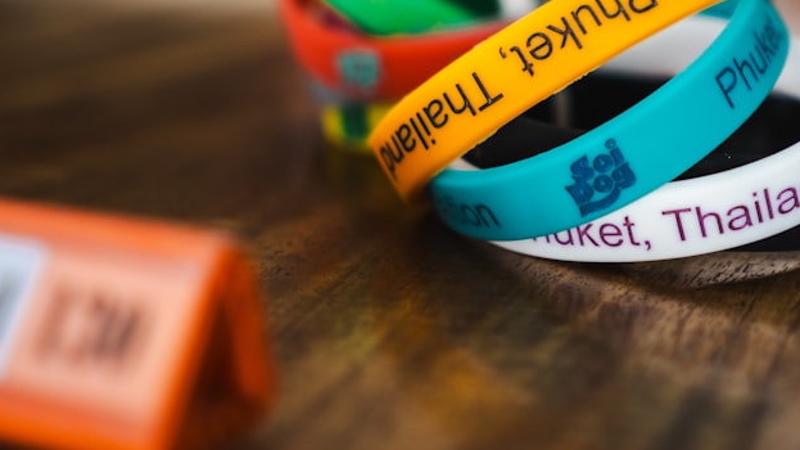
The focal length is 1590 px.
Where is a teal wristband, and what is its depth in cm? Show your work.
Location: (626, 138)
Edge pixels: (461, 233), (787, 45)
Size in pixels = √((787 − 461)² + (233 − 45)²) = 376 px
True size ≈ 5.1 cm
Distance from the camera = focal length × true size / size in pixels = 1590 × 5.1 / 376 = 21.6 cm
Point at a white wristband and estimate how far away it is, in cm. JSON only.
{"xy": [740, 187], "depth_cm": 21.4}
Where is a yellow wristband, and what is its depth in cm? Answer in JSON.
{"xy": [561, 48], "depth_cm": 21.8}
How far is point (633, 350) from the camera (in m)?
0.194
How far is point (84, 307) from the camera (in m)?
0.174
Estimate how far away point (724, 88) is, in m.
0.221
